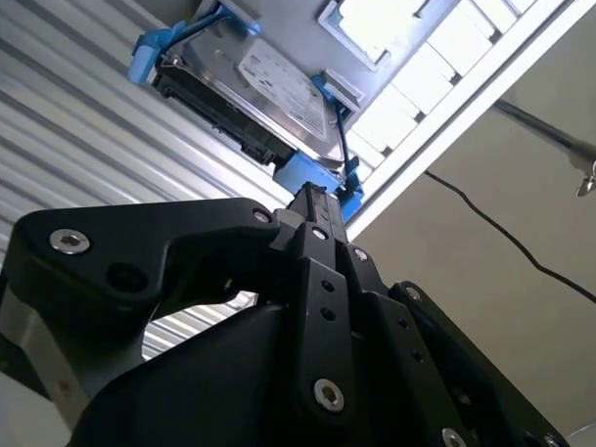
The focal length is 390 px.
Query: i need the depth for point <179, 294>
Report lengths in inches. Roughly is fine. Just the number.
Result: 4
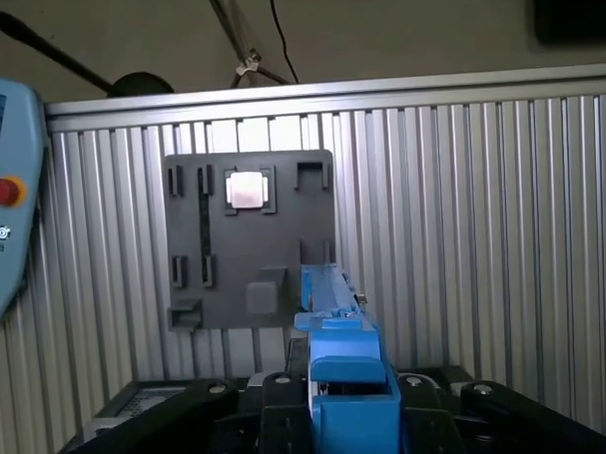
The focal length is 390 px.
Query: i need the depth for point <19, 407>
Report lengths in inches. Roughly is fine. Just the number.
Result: 20
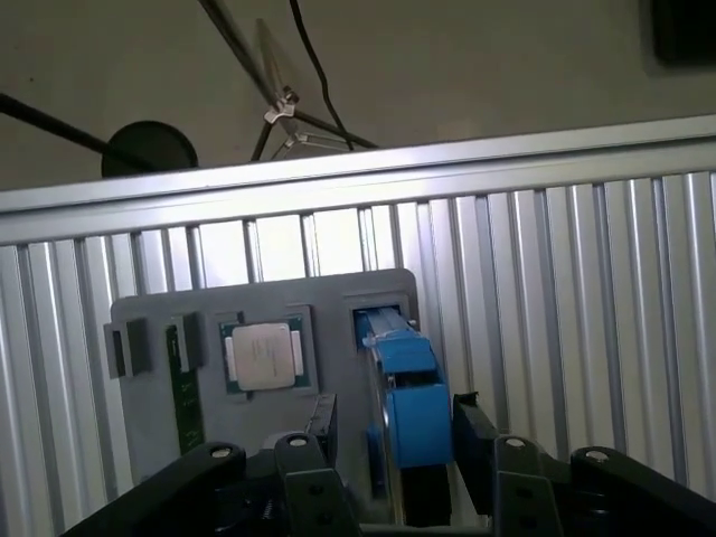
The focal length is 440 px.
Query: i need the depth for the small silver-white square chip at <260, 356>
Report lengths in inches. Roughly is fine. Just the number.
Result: 11
